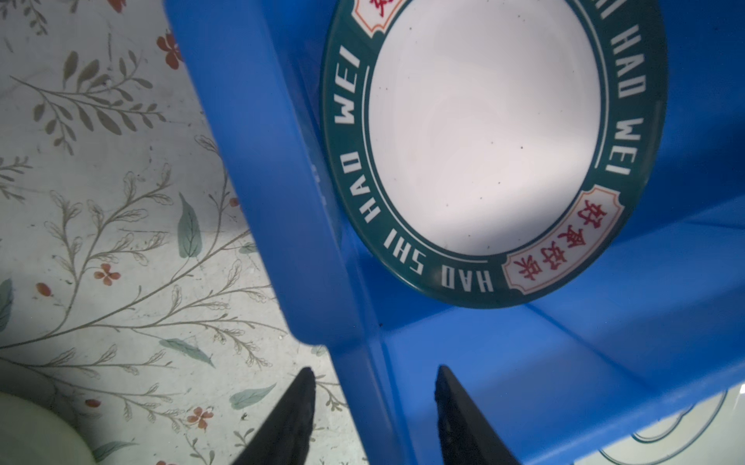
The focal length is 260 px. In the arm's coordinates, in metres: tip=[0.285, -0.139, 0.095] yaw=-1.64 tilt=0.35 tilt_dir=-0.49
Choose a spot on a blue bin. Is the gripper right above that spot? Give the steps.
Blue bin: pixel (575, 367)
Where the gripper would land: (370, 383)
Gap right in the picture ≈ 0.095 m
Gap up in the picture ≈ -0.010 m, after correcting for the viewing angle (in raw pixels, the point is above the landing spot)
Picture right, in the arm's axes = (cos(yaw), sin(yaw)) = (cos(-1.64), sin(-1.64)) = (-0.069, -0.998)
Picture up, in the arm's axes = (-sin(yaw), cos(yaw)) = (0.998, -0.069)
Move = gap right * picture right + gap up * picture up = 0.095 * (-0.069, -0.998) + (-0.010) * (0.998, -0.069) = (-0.017, -0.094) m
Goal = tip + move = (0.285, -0.139) + (-0.017, -0.094) = (0.268, -0.233) m
Length of the move = sqrt((-0.017)^2 + (-0.094)^2) = 0.096 m
Lined up (within 0.02 m)? 0.096 >= 0.02, so no
